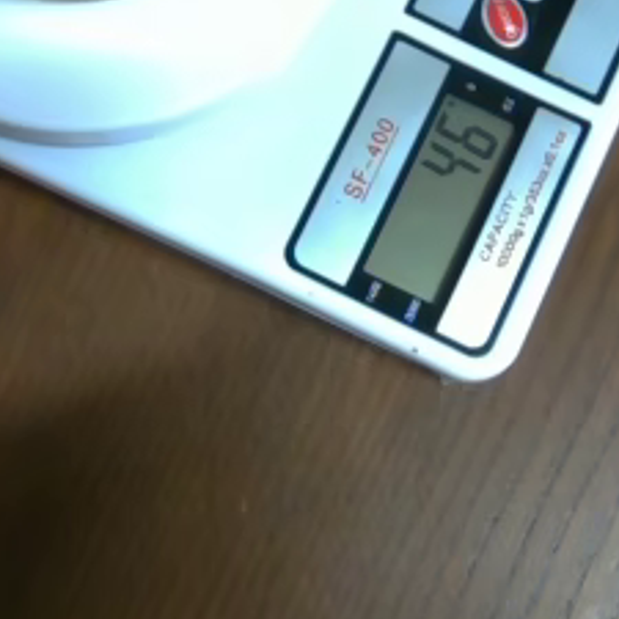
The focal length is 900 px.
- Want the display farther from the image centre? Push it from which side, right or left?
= left
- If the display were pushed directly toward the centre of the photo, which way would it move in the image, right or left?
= left
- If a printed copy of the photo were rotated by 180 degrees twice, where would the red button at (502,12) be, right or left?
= right
